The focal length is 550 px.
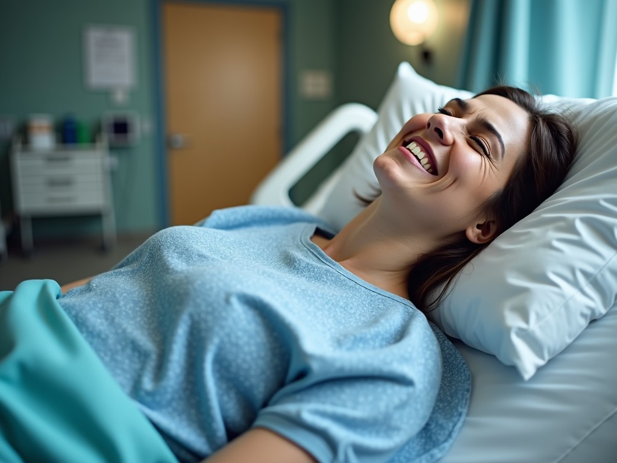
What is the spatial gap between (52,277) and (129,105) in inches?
68.0

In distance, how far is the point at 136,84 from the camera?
15.3 ft

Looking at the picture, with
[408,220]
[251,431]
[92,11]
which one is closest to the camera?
[251,431]

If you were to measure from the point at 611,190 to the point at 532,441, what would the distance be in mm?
450

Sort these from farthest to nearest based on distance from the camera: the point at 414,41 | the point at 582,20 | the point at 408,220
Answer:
the point at 414,41 → the point at 582,20 → the point at 408,220

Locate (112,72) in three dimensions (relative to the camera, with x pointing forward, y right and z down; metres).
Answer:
(4.60, -1.65, -1.34)

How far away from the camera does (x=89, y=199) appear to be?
14.1 feet

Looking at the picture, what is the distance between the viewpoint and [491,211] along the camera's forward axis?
3.70 ft

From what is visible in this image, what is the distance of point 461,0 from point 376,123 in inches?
70.3

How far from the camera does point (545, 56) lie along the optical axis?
2.18 metres

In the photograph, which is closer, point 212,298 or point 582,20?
point 212,298

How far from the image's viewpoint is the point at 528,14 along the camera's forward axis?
2242 millimetres

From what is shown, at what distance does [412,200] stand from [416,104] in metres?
0.65

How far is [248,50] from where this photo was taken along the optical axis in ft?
16.2

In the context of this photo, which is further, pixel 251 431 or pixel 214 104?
pixel 214 104

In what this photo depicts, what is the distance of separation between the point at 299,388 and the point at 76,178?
390 centimetres

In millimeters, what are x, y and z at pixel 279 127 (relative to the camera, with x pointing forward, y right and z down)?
(5195, -272, -989)

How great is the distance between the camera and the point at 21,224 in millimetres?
4316

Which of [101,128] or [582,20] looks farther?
[101,128]

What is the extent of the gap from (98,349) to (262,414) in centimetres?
29

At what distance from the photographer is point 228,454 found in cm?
77

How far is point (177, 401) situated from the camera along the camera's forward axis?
858 millimetres

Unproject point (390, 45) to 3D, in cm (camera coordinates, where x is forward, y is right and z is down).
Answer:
(401, 60, -136)
